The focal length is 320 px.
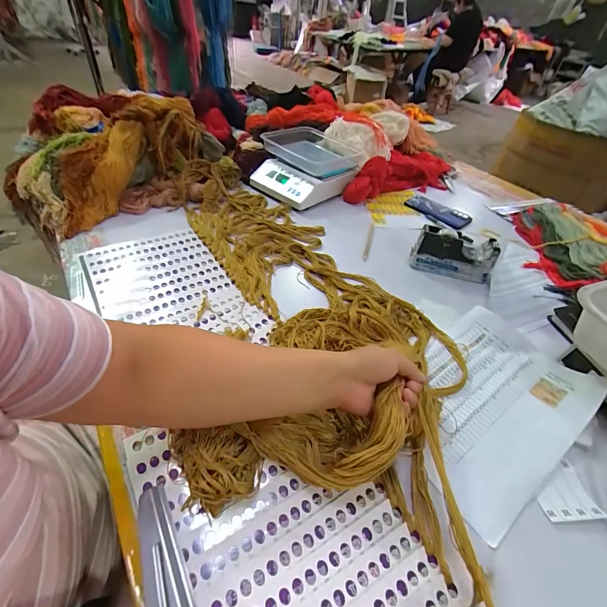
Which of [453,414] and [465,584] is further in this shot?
[453,414]

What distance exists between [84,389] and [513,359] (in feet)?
1.82

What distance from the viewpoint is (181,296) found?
54.8cm

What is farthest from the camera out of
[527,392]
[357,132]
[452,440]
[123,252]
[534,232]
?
[357,132]

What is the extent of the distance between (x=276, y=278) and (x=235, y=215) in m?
0.23

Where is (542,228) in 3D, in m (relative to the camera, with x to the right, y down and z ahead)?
(0.549, -0.172, 0.743)

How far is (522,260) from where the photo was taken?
0.71 metres

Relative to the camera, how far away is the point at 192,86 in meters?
1.71

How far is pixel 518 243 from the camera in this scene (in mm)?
747

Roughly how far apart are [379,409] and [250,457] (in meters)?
0.15

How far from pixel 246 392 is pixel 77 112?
3.207 feet

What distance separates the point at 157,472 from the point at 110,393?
0.11m

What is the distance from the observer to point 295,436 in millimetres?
366

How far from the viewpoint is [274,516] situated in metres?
0.33

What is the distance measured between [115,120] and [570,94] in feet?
7.83

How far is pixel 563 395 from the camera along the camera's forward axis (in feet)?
1.49

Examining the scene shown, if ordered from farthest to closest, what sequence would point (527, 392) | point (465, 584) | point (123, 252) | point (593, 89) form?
1. point (593, 89)
2. point (123, 252)
3. point (527, 392)
4. point (465, 584)

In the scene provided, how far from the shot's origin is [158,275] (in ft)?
1.90

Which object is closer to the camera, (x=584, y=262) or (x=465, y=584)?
(x=465, y=584)

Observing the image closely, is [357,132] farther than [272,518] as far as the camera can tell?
Yes

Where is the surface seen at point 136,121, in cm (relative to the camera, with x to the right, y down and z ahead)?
(-37.8, -41.3, 73.2)

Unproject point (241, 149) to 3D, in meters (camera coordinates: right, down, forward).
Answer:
(-0.180, -0.446, 0.938)

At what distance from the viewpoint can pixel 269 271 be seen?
612 millimetres
